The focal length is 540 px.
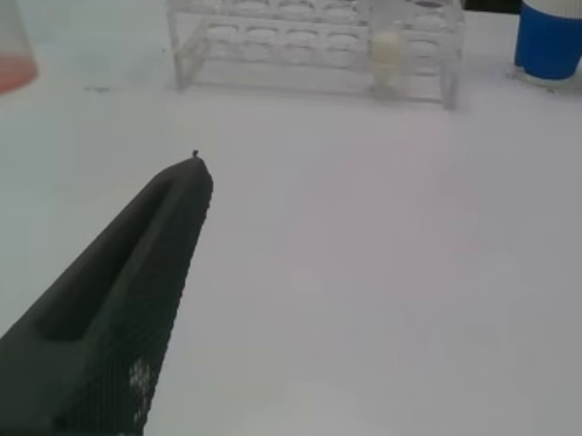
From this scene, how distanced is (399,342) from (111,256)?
0.201 m

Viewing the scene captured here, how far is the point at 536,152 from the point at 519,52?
0.449 feet

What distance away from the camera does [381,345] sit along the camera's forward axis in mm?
266

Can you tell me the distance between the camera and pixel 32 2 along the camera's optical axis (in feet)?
2.044

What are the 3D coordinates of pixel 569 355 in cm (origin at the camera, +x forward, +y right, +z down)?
(25.5, 14.1, 7.0)

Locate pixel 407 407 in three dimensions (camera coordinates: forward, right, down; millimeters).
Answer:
(240, 53, 86)

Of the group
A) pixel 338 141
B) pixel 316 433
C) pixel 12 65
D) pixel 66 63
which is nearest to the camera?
pixel 316 433

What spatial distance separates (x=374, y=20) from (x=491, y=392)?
0.997 ft

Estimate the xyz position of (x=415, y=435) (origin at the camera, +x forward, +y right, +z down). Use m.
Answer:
(0.230, 0.055, 0.095)

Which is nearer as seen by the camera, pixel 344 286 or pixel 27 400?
pixel 27 400

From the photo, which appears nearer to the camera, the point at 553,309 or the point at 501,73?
the point at 553,309

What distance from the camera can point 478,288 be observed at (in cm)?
29.1

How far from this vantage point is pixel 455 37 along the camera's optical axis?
1.388 ft

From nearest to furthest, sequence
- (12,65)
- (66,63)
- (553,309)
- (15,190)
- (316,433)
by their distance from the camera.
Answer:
1. (316,433)
2. (553,309)
3. (15,190)
4. (12,65)
5. (66,63)

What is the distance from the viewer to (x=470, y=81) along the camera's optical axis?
47.9 cm

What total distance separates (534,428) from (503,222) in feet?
0.465

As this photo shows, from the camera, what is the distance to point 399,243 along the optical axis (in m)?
0.321

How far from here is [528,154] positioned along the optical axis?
15.31 inches

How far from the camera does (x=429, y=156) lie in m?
0.389

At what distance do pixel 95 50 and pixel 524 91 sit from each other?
404mm

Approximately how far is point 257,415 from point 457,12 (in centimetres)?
36.0

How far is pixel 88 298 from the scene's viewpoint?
0.088m

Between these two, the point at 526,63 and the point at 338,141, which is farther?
the point at 526,63
